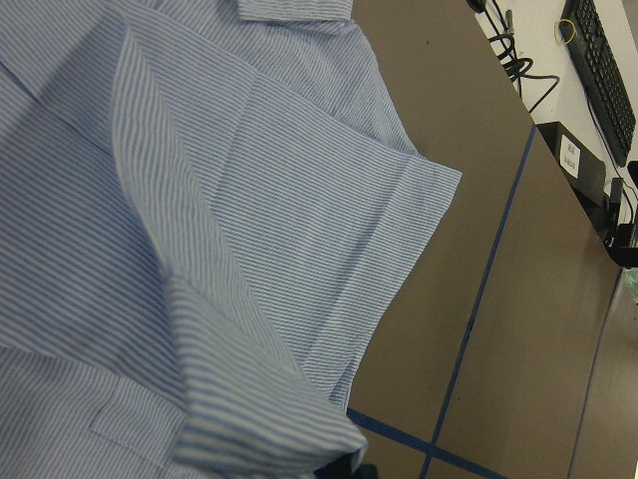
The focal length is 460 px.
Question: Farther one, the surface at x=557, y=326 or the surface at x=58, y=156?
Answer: The surface at x=557, y=326 is the more distant one.

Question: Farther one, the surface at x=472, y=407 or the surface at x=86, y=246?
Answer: The surface at x=472, y=407 is the more distant one.

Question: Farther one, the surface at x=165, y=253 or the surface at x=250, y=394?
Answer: The surface at x=165, y=253 is the more distant one.

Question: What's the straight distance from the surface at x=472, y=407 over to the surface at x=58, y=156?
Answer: I'd say 462 mm.

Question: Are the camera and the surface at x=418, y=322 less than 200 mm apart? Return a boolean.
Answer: False

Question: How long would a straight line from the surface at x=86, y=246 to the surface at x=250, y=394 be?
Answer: Best guess: 126 mm.

